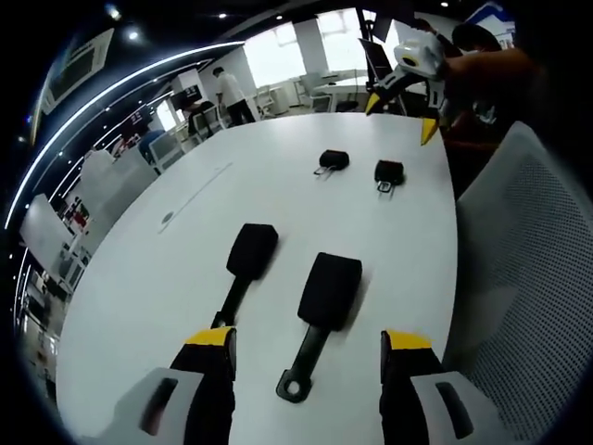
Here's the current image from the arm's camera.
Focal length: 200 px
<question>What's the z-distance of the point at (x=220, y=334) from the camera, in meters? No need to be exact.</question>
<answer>0.09 m or so.</answer>
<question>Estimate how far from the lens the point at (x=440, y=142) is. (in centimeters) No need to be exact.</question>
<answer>Approximately 38 cm.</answer>
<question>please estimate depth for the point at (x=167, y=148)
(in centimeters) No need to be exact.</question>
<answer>Roughly 182 cm.</answer>
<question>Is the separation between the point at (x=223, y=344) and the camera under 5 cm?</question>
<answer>nope</answer>
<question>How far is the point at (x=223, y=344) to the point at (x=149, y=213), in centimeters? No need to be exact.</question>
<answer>Close to 63 cm.</answer>
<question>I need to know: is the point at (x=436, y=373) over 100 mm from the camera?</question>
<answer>nope</answer>
